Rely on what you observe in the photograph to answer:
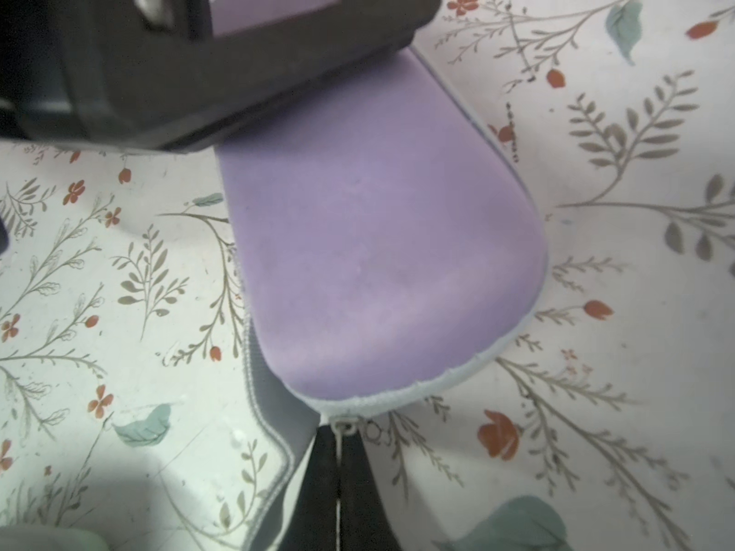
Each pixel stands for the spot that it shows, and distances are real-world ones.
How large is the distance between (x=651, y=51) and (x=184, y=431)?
228mm

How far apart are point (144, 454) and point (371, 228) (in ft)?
0.399

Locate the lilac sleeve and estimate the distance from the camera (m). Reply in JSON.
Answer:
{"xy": [373, 229], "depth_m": 0.079}

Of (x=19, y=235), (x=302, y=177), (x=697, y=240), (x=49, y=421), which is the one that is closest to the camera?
(x=302, y=177)

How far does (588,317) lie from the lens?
0.103 meters

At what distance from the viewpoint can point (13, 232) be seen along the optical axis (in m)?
0.175

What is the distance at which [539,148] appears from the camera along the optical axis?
125mm

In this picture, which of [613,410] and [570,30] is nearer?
[613,410]

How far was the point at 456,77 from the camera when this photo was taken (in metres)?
0.145

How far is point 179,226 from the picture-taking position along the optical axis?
148mm

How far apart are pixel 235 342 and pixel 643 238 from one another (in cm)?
14.7

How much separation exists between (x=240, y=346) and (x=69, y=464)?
8.6 centimetres

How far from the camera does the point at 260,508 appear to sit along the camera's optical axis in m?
0.100

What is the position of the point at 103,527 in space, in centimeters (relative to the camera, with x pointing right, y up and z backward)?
(-9.9, -8.8, -10.7)

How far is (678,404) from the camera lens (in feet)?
0.303

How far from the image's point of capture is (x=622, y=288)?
0.104 m

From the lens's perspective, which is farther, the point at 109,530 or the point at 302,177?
the point at 109,530

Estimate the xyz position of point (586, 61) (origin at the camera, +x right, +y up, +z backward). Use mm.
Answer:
(89, 82, -134)
